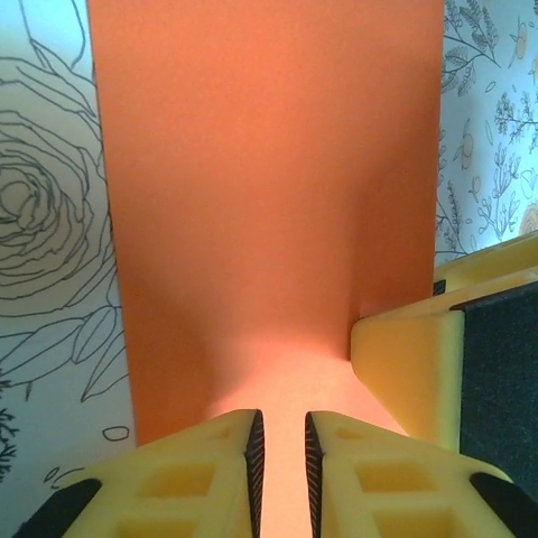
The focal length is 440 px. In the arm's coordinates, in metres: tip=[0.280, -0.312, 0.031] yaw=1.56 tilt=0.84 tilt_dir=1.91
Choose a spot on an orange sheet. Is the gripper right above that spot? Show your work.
Orange sheet: at (269, 123)
Where the gripper would land: (239, 405)
Error right in the picture ~ 0.010 m
Error up in the picture ~ 0.065 m
Picture right, in the arm's axes = (cos(yaw), sin(yaw)) = (cos(1.56), sin(1.56)) = (0.011, 1.000)
Picture up, in the arm's axes = (-sin(yaw), cos(yaw)) = (-1.000, 0.011)
Move = error right * picture right + error up * picture up = 0.010 * (0.011, 1.000) + 0.065 * (-1.000, 0.011) = (-0.065, 0.011) m
Goal = tip + move = (0.280, -0.312) + (-0.065, 0.011) = (0.215, -0.301) m
Distance to move = sqrt((-0.065)**2 + 0.011**2) = 0.066 m
Lined up (within 0.02 m)? 0.066 >= 0.02, so no
